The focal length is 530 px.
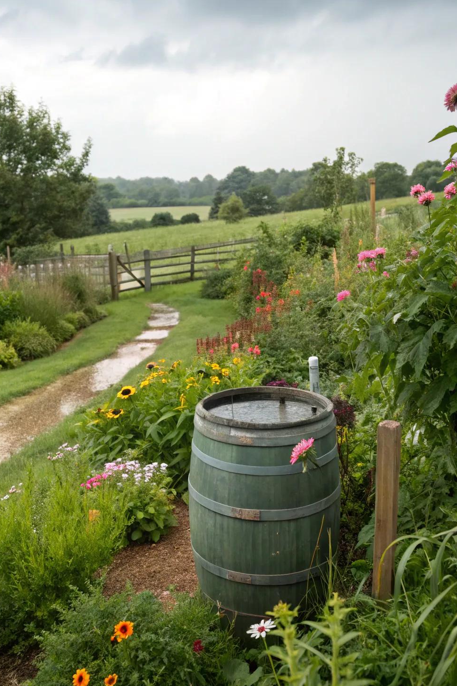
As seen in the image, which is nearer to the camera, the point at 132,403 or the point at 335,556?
the point at 335,556

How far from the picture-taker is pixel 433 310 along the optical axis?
2.31 metres

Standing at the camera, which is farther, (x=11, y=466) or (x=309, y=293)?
(x=309, y=293)

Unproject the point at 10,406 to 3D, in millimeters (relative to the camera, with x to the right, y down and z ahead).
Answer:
(-2856, 832, 6959)

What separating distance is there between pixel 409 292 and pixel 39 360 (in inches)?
317

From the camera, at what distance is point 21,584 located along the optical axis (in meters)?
2.50

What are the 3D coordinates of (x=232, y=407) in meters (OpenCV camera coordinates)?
(0.02, 0.33, 2.76)

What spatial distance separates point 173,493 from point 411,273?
7.79ft

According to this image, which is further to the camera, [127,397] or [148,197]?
[148,197]

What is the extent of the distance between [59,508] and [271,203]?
187 feet

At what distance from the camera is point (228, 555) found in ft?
7.68

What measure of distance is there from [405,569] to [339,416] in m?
1.21

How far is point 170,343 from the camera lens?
31.9 feet

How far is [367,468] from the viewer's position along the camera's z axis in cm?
326

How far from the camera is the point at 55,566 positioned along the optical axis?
2.49 meters

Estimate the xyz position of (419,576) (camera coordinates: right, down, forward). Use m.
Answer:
(0.77, 0.94, 2.15)

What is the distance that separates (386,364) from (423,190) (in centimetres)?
102

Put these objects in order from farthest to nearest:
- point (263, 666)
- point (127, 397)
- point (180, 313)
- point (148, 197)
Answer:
point (148, 197)
point (180, 313)
point (127, 397)
point (263, 666)

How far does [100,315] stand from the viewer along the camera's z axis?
1293 centimetres

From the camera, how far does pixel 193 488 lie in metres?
2.52

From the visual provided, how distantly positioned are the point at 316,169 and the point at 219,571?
38.0 metres

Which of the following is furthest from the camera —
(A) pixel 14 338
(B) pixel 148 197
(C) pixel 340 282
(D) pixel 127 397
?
(B) pixel 148 197

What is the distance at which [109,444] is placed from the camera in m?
4.33
